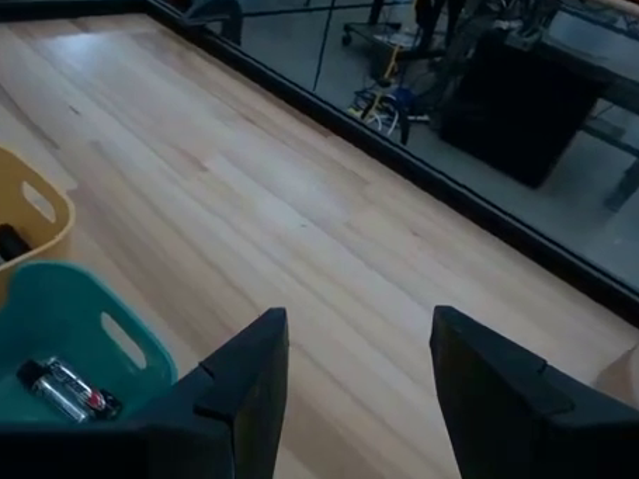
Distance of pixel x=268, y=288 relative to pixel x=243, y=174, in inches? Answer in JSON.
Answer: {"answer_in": 5.1}
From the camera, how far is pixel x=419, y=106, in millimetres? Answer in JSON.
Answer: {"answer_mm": 2565}
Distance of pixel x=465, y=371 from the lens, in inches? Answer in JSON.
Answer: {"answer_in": 3.3}
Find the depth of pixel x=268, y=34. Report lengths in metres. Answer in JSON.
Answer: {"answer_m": 3.056}
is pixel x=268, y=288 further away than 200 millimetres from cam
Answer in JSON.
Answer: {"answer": true}
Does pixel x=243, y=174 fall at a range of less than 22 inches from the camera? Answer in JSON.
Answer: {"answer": true}
